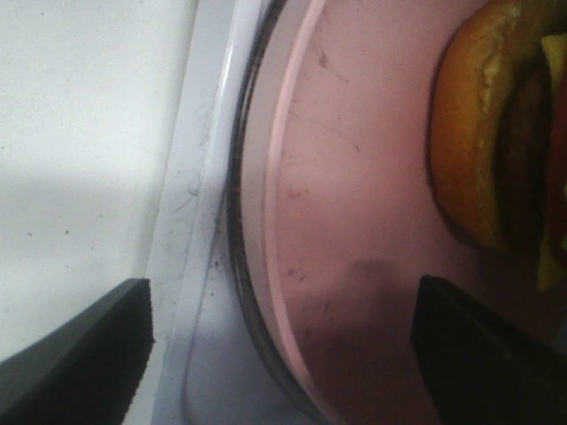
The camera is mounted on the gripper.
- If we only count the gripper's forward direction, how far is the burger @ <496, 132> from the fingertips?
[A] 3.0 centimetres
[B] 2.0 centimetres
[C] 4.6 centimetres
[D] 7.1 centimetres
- C
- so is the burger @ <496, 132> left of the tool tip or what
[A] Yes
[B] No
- B
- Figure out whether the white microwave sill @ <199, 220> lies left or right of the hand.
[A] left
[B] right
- A
